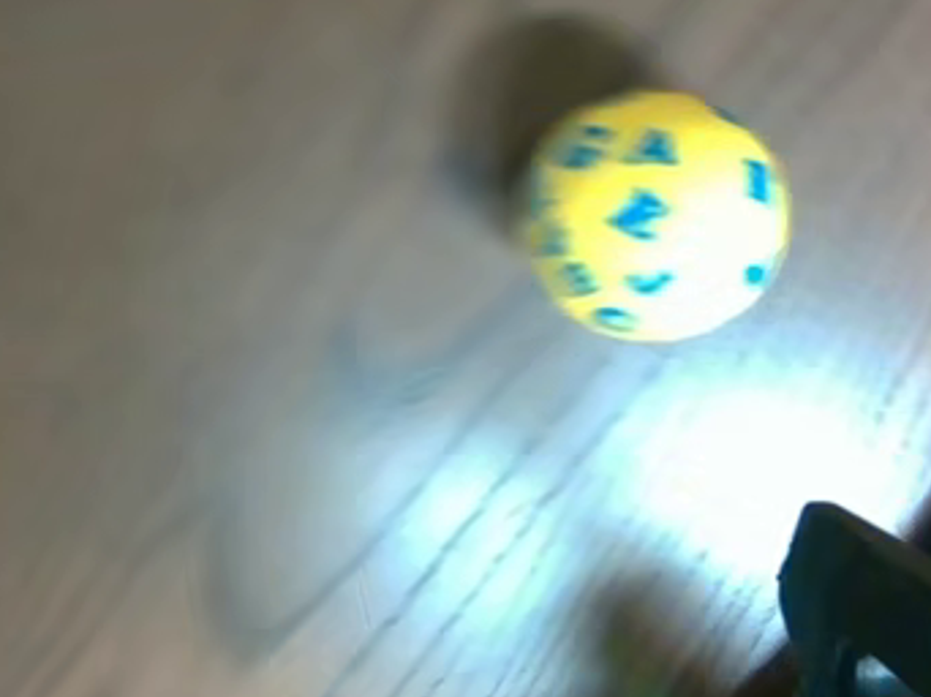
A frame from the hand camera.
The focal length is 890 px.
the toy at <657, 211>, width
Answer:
around 6.1 centimeters
